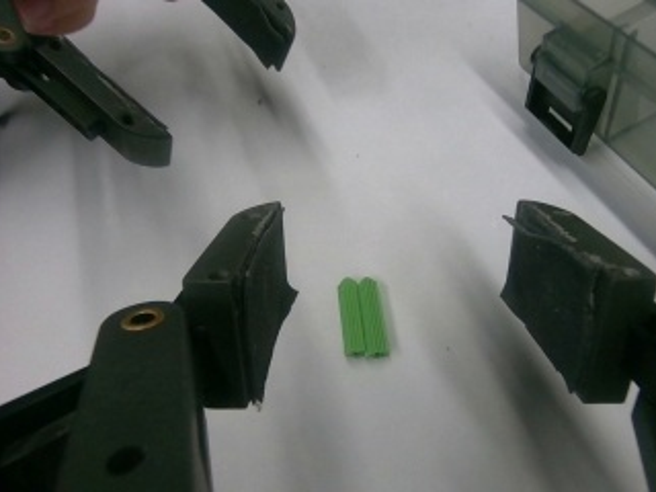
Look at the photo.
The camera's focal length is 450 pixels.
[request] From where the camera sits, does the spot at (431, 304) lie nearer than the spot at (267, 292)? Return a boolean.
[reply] False
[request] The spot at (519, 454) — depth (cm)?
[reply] 10.5 centimetres.
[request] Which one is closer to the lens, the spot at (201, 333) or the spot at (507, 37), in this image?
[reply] The spot at (201, 333).
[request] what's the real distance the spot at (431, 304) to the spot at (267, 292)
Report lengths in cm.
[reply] 6.3 centimetres.
